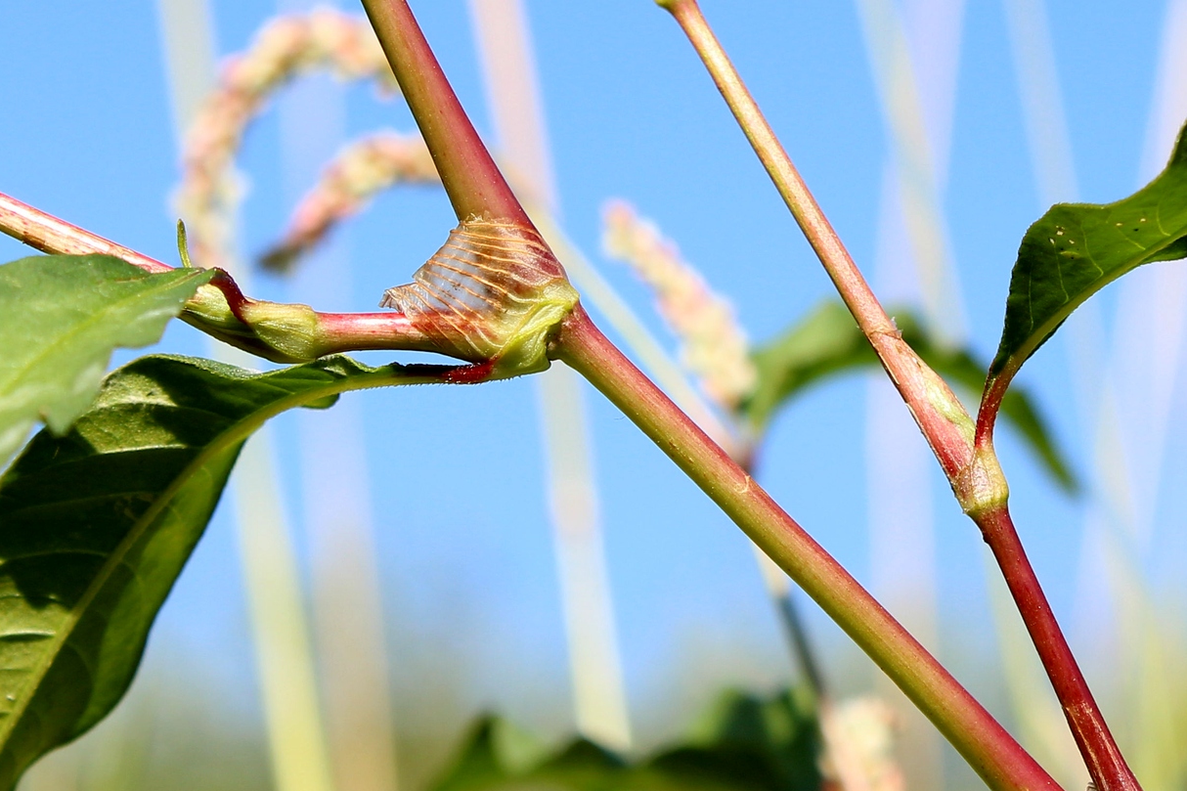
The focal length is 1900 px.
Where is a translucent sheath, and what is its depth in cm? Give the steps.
Location: (490, 296)
Edges: (386, 290), (572, 307)
Size in the image = √((572 - 386)² + (307 - 290)²) = 187 px
Physical size ≈ 1.5 cm
Depth = focal length × physical size / size in the image = 1900 × 1.5 / 187 = 15.2 cm
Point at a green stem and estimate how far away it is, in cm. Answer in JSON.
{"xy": [815, 569], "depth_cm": 15.2}
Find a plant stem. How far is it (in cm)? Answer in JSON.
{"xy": [815, 576], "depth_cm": 15.2}
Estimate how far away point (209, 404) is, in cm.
16.7
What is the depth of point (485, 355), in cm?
15.4
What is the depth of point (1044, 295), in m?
0.163
